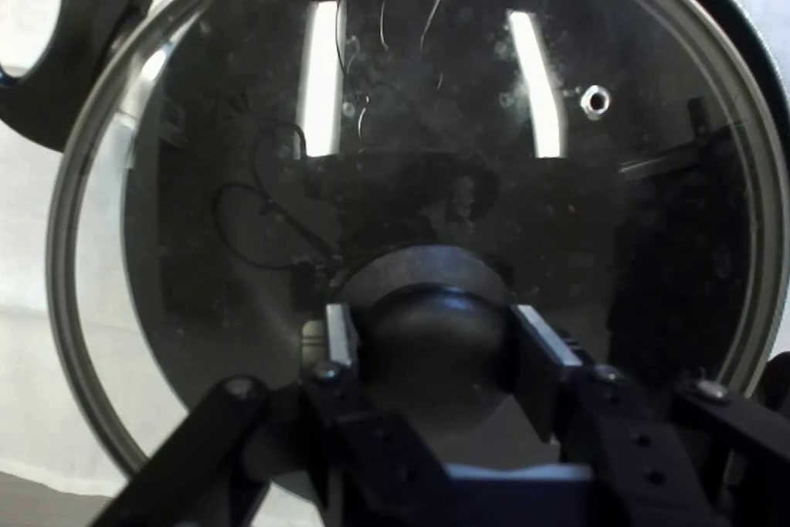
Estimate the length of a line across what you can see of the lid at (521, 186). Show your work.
True size ≈ 25.3 cm
Edges: (51, 247), (781, 153)
Size in pixels = √((781 − 51)² + (247 − 153)²) = 736 px
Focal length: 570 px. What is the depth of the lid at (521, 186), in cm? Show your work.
Depth = focal length × true size ÷ size in pixels = 570 × 25.3 ÷ 736 = 19.6 cm
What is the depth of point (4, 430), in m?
0.413
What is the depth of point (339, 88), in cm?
19.0
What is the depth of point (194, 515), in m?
0.088
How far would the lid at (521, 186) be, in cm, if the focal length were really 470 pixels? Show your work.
Depth = focal length × true size ÷ size in pixels = 470 × 25.3 ÷ 736 = 16.2 cm
